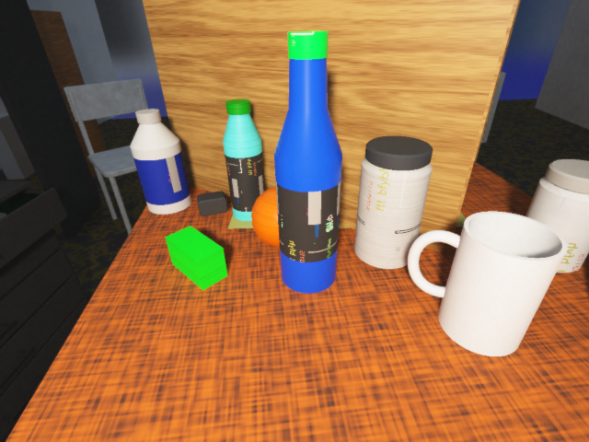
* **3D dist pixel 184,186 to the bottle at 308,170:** 28.1 cm
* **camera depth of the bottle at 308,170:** 26.4 cm
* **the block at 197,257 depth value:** 32.7 cm
